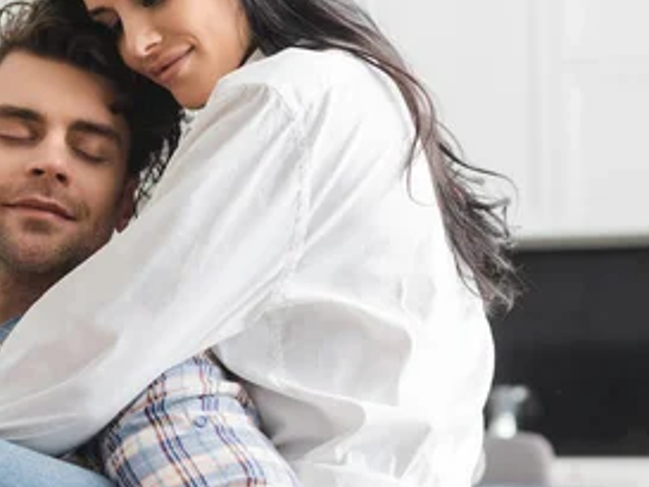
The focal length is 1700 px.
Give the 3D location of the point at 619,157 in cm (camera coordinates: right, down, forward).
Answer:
(89, -26, 520)

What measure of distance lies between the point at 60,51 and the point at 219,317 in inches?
21.5

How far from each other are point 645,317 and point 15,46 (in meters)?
4.11

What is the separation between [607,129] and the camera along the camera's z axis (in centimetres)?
521

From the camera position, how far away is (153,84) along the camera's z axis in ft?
5.89

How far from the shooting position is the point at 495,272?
63.4 inches

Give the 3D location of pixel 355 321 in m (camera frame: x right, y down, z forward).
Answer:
(0.02, 0.06, 1.34)

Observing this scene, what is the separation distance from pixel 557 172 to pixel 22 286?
375 cm

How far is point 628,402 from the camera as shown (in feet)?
18.4

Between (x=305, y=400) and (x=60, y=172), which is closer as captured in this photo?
(x=305, y=400)

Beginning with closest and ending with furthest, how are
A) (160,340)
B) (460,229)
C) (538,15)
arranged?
(160,340) → (460,229) → (538,15)

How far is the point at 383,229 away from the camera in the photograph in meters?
1.38

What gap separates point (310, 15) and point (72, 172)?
10.9 inches

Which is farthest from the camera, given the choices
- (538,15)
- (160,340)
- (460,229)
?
(538,15)

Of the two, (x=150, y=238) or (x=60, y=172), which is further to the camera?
(x=60, y=172)

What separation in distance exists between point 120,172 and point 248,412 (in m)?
0.43

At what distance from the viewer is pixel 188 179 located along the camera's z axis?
133 cm

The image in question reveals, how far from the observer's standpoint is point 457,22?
5.35 meters

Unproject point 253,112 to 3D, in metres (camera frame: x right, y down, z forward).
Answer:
(-0.06, -0.10, 1.35)

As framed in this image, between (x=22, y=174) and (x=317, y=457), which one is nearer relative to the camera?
(x=317, y=457)

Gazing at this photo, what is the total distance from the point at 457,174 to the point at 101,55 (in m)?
0.40

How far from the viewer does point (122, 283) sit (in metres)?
1.29

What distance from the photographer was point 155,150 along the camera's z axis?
1791mm
